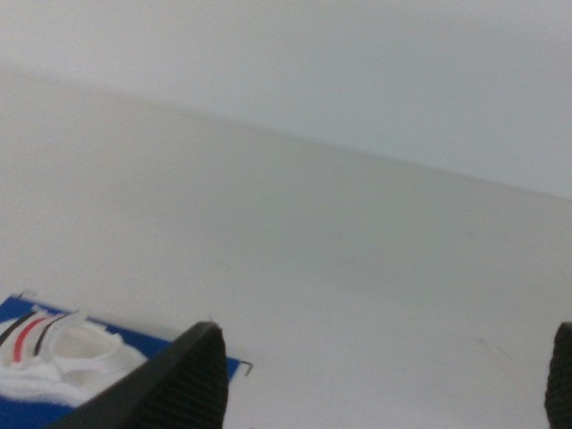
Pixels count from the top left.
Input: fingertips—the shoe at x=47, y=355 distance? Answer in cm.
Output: about 31.9cm
